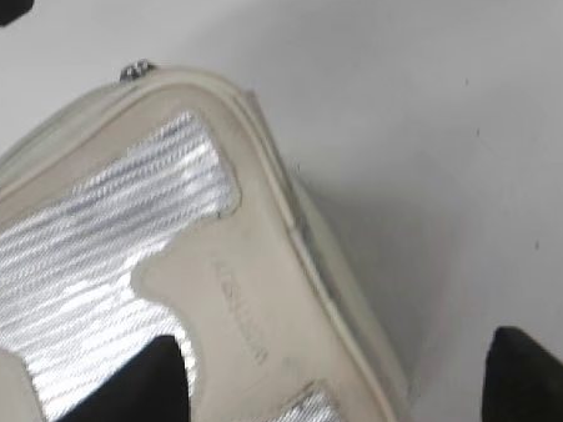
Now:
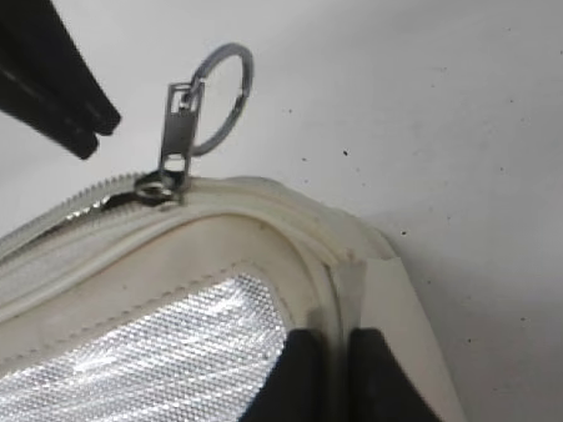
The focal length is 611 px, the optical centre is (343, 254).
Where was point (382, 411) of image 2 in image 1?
on the gripper
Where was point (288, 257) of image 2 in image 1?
[212, 104]
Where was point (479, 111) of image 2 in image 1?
[337, 78]
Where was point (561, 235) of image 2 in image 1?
[401, 151]
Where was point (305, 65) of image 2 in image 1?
[213, 62]
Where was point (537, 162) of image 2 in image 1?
[379, 106]
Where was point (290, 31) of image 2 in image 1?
[200, 41]
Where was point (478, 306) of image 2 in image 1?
[354, 207]
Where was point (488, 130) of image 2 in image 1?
[344, 89]
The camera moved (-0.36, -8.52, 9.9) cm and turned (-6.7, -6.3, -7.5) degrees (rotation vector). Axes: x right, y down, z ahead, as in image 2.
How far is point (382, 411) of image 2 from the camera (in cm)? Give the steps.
In image 1: it moves with the camera, so can't triangulate
Estimated depth: about 8.8 cm
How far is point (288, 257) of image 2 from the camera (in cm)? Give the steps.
In image 1: (212, 104)
Lens distortion: small
With the camera's turn undone = (212, 104) rotated by (6.7, 6.3, 7.5) degrees = (303, 17)
Disparity in y = 17 - 257 = -240 px
Pixels from centre = 17 - 254 = -237 px
Depth = (focal length * move down - pixels from centre * move ahead) / disparity = (611 * (-8.52) - (-237) * 9.9) / (-240) = (-5205.72 - (-2346.3)) / (-240) = -2859.42 / (-240) = 11.9 cm
